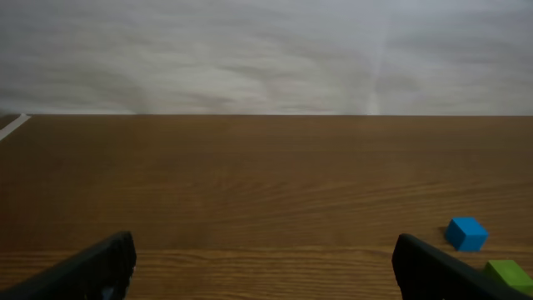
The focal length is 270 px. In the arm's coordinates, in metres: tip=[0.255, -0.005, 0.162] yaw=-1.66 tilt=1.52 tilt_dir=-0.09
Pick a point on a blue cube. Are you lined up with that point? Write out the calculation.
Blue cube: pixel (467, 234)
Where the gripper would land if lowered straight down: below the picture
Offset right in the picture ~ 0.219 m
Offset up in the picture ~ 0.159 m
Picture right, in the arm's axes = (cos(yaw), sin(yaw)) = (cos(-1.66), sin(-1.66)) = (-0.089, -0.996)
Picture up, in the arm's axes = (-sin(yaw), cos(yaw)) = (0.996, -0.089)
Move = offset right * picture right + offset up * picture up = 0.219 * (-0.089, -0.996) + 0.159 * (0.996, -0.089) = (0.139, -0.232) m
Target = tip + move = (0.255, -0.005) + (0.139, -0.232) = (0.394, -0.237) m
Length of the move = sqrt(0.139**2 + (-0.232)**2) = 0.270 m
Lined up (within 0.02 m)? 0.270 >= 0.02, so no
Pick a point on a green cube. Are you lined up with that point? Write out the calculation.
Green cube: pixel (502, 270)
Where the gripper would land if lowered straight down: below the picture
Offset right in the picture ~ 0.227 m
Offset up in the picture ~ 0.118 m
Picture right, in the arm's axes = (cos(yaw), sin(yaw)) = (cos(-1.66), sin(-1.66)) = (-0.089, -0.996)
Picture up, in the arm's axes = (-sin(yaw), cos(yaw)) = (0.996, -0.089)
Move = offset right * picture right + offset up * picture up = 0.227 * (-0.089, -0.996) + 0.118 * (0.996, -0.089) = (0.097, -0.237) m
Target = tip + move = (0.255, -0.005) + (0.097, -0.237) = (0.352, -0.242) m
Length of the move = sqrt(0.097**2 + (-0.237)**2) = 0.256 m
Lined up (within 0.02 m)? 0.256 >= 0.02, so no
